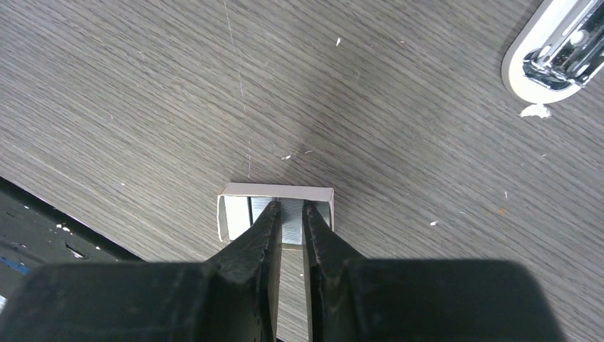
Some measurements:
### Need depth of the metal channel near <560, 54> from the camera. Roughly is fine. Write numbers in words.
Ten centimetres.

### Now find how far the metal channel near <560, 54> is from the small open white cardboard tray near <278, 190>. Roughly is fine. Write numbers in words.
Twelve centimetres.

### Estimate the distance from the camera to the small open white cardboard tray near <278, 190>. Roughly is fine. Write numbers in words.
Fifteen centimetres.

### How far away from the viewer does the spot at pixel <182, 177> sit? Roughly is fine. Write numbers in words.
Seventeen centimetres.

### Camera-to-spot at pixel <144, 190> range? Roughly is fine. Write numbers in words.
Seventeen centimetres.

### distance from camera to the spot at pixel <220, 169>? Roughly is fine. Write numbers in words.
Sixteen centimetres.

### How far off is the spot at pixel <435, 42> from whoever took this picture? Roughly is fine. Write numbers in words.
Twelve centimetres.

